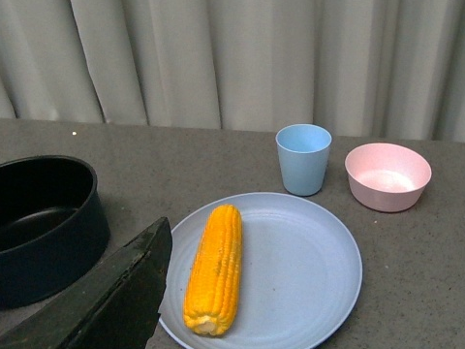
The corn, as compared with the pot at column 70, row 232, is found further to the right in the image.
Since the plate at column 302, row 261 won't move, the pot at column 70, row 232 must go to the right in the image to meet it.
For the corn versus the pot at column 70, row 232 in the camera frame, the vertical direction is down.
